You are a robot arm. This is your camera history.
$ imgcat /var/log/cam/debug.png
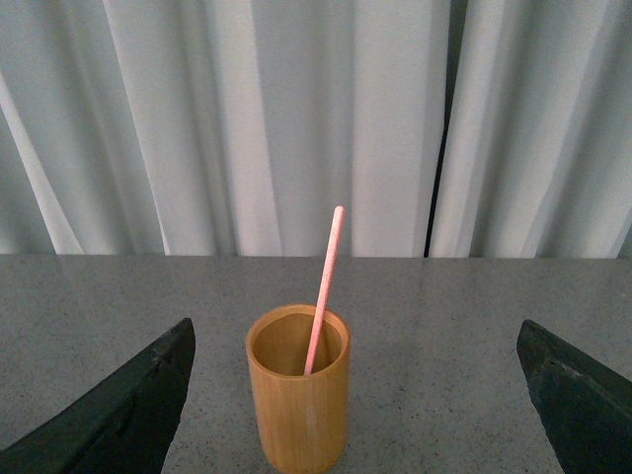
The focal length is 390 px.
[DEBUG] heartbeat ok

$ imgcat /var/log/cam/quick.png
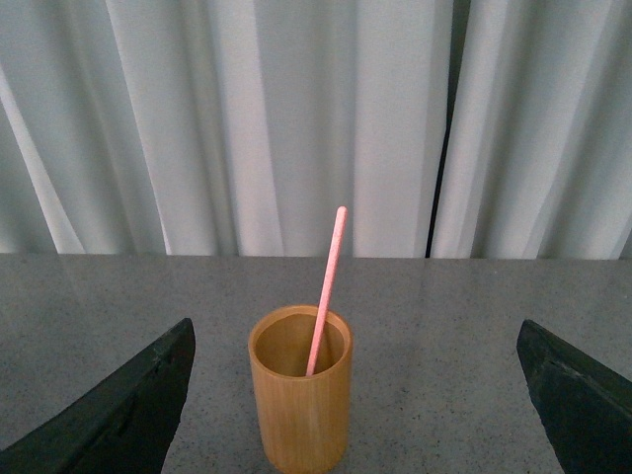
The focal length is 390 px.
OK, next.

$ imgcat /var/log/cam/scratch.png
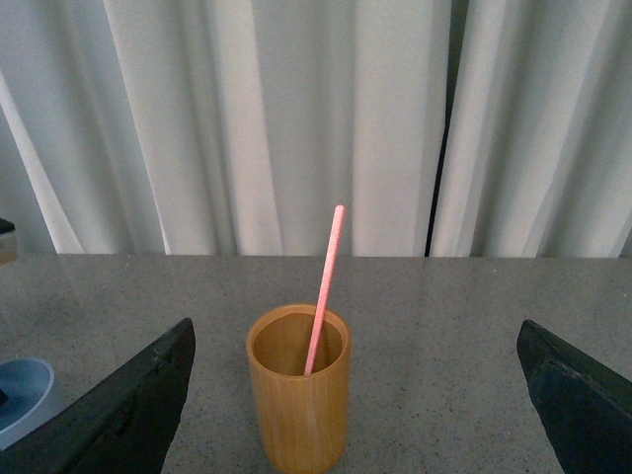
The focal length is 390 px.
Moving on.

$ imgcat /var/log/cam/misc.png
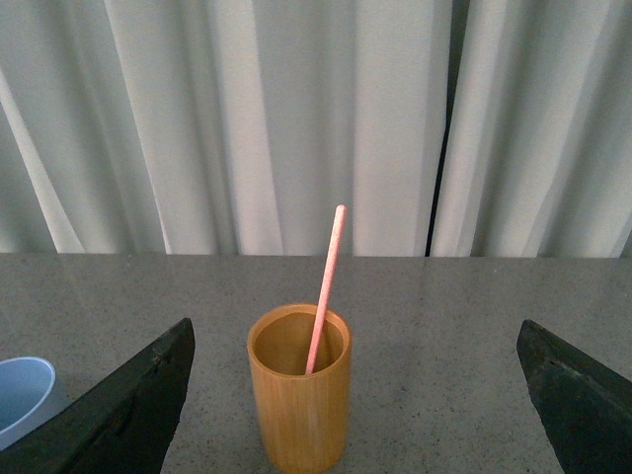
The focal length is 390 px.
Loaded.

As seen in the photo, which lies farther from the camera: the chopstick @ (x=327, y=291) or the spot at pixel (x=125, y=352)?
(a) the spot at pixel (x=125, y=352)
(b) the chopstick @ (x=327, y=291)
(a) the spot at pixel (x=125, y=352)
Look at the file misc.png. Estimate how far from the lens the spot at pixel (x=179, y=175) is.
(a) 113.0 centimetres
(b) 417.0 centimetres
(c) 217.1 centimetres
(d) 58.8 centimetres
(d) 58.8 centimetres
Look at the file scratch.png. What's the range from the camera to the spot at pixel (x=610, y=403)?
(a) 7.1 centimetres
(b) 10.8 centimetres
(a) 7.1 centimetres
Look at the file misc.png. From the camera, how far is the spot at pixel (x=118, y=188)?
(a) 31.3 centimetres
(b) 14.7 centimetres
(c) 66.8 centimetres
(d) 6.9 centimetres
(c) 66.8 centimetres
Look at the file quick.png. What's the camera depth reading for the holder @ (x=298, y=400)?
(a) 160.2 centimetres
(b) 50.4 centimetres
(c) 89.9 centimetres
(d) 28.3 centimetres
(d) 28.3 centimetres
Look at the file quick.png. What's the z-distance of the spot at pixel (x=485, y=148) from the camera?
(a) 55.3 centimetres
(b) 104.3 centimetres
(a) 55.3 centimetres
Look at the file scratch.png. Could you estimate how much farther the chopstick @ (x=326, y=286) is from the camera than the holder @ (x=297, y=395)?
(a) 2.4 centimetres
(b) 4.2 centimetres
(b) 4.2 centimetres
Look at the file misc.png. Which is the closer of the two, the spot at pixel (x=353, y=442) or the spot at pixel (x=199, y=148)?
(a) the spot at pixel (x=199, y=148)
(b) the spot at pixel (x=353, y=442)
(b) the spot at pixel (x=353, y=442)
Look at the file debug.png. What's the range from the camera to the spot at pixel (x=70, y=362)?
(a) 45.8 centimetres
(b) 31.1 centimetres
(a) 45.8 centimetres
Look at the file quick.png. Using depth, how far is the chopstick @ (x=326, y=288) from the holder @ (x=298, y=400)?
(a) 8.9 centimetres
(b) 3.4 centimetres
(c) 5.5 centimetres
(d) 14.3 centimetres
(a) 8.9 centimetres
